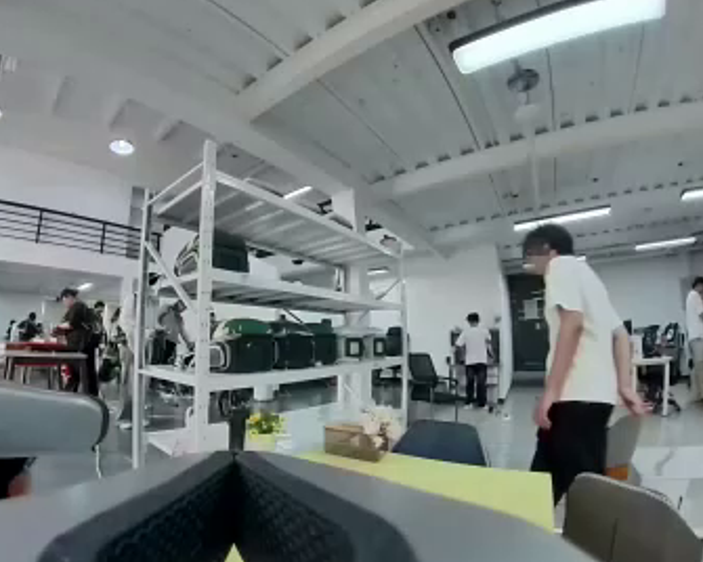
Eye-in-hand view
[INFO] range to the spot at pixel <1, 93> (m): 2.57
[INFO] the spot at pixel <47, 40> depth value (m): 0.90
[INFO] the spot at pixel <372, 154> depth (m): 3.18
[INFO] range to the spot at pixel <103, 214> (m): 5.49
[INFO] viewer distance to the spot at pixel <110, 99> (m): 3.51
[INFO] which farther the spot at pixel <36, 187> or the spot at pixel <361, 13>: spot at pixel <36, 187>
